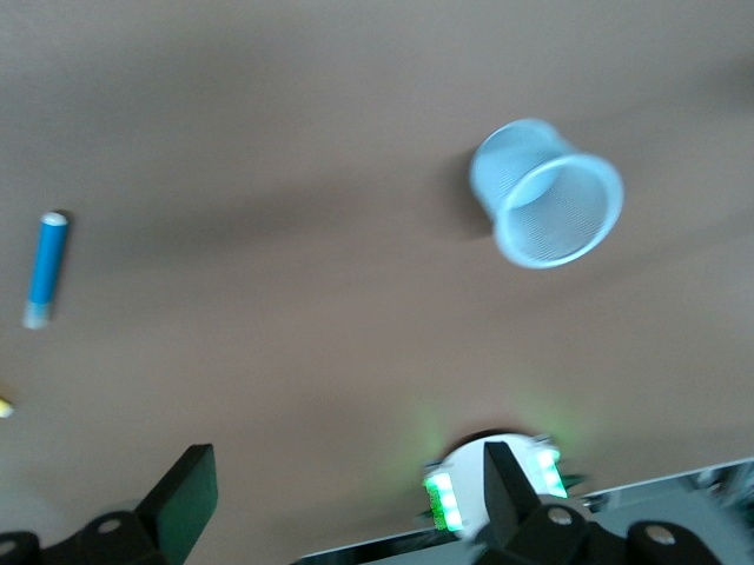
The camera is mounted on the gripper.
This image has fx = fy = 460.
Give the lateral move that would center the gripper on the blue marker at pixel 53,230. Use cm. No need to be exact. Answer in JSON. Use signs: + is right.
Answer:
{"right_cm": -27}
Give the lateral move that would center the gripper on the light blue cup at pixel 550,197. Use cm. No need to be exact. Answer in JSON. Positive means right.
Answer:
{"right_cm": 17}
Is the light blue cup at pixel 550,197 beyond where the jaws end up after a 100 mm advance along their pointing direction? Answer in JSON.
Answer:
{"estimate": true}
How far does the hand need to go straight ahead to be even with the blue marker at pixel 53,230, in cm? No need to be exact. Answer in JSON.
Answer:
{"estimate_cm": 24}
